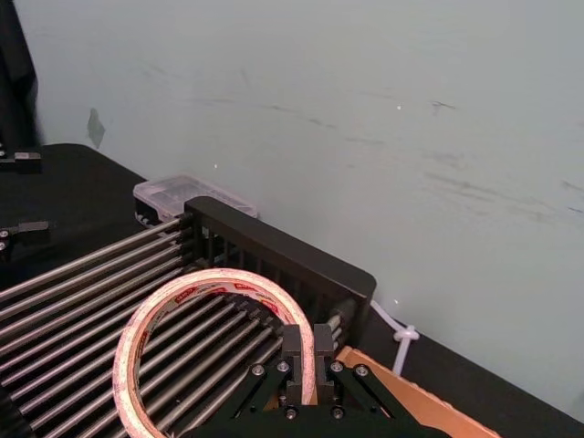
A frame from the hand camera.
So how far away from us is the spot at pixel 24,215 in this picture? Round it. The spot at pixel 24,215 sits about 19 in away.
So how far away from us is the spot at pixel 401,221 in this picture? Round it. The spot at pixel 401,221 sits about 14 in away.
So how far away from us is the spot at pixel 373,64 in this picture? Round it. The spot at pixel 373,64 sits about 13 in away.
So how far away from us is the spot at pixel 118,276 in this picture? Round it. The spot at pixel 118,276 sits about 13 in away.
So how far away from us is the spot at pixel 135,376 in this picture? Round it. The spot at pixel 135,376 sits about 6 in away.
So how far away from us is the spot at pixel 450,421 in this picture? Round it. The spot at pixel 450,421 sits about 10 in away.
